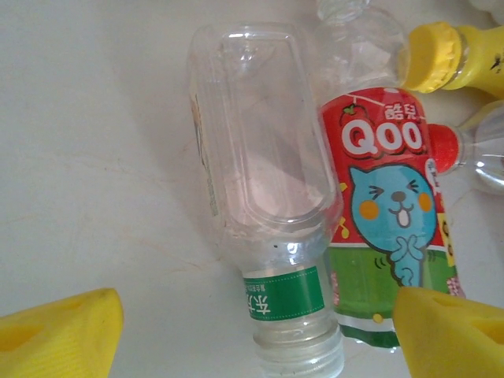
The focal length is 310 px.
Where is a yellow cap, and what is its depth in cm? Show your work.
Pixel: (457, 55)
Edges: (430, 91), (438, 22)
Apparent size = √((438 - 430)² + (91 - 22)²) = 69 px
True size ≈ 4.3 cm
Depth = focal length × true size / apparent size = 310 × 4.3 / 69 = 19.3 cm
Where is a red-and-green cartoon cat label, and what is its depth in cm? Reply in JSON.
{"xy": [390, 228], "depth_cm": 14.0}
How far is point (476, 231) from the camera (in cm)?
22.1
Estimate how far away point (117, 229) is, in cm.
16.0
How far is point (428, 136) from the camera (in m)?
0.153
